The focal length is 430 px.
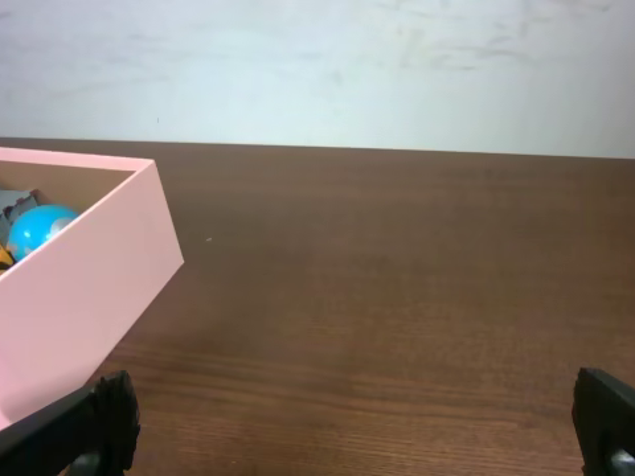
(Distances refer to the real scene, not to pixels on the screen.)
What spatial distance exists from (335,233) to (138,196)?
18.9 cm

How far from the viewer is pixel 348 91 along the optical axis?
578 millimetres

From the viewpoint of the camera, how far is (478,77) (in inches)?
21.25

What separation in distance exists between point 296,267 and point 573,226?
0.954 feet

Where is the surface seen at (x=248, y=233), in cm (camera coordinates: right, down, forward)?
(-7.0, -0.5, 44.5)

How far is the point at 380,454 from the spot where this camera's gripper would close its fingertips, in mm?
182

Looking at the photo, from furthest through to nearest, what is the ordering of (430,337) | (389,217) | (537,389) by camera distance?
1. (389,217)
2. (430,337)
3. (537,389)

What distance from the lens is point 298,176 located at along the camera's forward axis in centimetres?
54.7

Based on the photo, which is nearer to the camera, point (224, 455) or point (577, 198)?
point (224, 455)

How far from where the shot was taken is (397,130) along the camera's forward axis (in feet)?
1.959

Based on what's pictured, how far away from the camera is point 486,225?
1.444 feet

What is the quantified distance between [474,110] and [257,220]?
1.082 ft

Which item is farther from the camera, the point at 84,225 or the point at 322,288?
the point at 322,288

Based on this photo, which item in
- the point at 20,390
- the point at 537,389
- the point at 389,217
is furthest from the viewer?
the point at 389,217

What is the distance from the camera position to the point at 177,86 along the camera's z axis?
0.613 m

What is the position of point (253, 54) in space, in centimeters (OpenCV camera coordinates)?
(-8.4, -24.3, 57.2)

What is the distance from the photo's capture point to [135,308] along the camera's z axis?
34.6 cm

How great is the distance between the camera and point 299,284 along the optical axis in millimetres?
376

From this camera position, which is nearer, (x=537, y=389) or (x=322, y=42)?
(x=537, y=389)

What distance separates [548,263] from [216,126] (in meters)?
0.481

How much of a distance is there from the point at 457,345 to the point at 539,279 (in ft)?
0.378

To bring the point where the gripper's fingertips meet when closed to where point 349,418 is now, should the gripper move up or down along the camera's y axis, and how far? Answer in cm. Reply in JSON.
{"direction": "down", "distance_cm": 7.9}

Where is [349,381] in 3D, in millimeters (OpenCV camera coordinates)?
(23, 98, 292)

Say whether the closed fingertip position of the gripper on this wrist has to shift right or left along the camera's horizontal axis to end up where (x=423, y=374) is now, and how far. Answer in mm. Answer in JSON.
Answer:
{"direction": "right", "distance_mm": 68}

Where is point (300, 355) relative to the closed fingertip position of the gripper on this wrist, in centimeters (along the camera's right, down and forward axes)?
(-1.7, 5.0, 21.8)

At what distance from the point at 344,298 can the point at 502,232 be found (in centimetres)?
18.8

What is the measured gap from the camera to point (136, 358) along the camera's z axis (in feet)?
1.041
